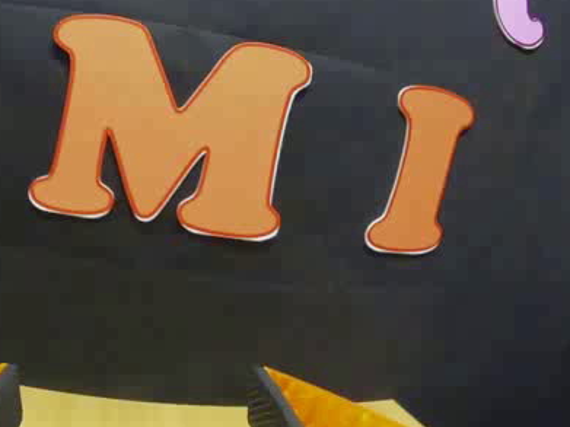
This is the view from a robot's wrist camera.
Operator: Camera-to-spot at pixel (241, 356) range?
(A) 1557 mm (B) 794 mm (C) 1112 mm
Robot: B
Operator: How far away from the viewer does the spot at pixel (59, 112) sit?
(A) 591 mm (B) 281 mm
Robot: A
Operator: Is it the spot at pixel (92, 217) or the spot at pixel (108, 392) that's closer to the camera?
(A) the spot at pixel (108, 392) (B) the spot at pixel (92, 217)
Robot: B
